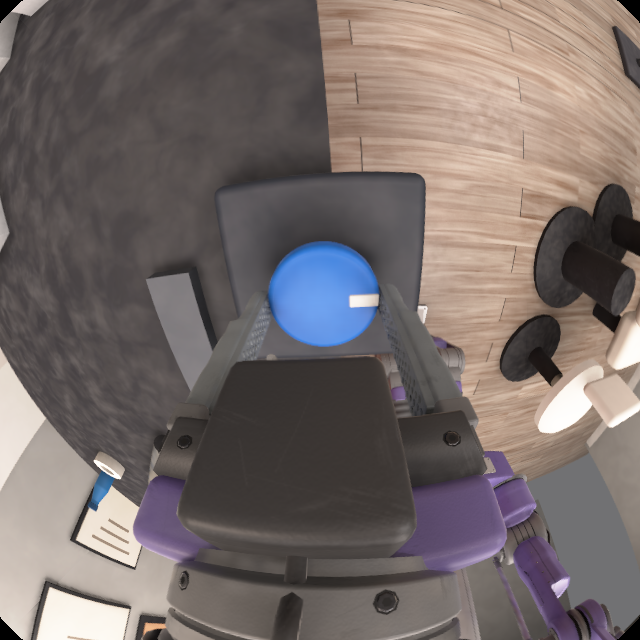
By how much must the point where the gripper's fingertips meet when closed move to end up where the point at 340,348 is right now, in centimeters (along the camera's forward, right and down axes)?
(5.1, 1.4, 3.8)

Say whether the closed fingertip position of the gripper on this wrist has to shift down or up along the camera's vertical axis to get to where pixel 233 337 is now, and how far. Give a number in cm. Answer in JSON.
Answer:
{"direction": "down", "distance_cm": 2.2}

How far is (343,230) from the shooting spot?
0.170m

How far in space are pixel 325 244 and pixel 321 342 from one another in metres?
0.063

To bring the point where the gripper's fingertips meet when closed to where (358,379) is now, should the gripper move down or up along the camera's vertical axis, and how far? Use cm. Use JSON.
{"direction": "down", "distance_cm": 2.4}

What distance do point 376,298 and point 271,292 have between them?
62 millimetres

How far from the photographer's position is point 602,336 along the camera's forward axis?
47.86 inches

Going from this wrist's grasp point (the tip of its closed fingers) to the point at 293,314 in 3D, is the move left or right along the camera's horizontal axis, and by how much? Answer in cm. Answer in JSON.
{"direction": "left", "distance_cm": 1.9}

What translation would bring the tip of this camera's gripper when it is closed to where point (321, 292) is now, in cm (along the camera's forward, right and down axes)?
(-1.6, -0.2, -0.2)

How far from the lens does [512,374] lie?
133.2 centimetres

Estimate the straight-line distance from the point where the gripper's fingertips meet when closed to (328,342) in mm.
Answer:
28

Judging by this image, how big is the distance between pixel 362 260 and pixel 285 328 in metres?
0.064

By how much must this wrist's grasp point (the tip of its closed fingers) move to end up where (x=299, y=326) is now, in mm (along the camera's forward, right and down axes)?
(-3, -16, 18)

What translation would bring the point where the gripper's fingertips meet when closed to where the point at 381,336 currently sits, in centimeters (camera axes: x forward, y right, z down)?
(4.4, 4.8, 2.7)

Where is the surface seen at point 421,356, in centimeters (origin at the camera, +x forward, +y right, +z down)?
(9.6, 3.9, 1.4)

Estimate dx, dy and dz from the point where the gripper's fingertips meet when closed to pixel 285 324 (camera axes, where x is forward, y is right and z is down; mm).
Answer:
(-4, -24, 16)

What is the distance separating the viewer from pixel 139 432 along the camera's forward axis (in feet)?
1.223

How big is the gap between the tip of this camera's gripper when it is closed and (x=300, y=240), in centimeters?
4.4

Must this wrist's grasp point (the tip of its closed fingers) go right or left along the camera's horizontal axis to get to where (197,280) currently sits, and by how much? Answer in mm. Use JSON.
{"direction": "left", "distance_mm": 113}

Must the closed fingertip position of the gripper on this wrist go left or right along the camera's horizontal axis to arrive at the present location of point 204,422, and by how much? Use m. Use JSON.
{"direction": "left", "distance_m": 0.034}
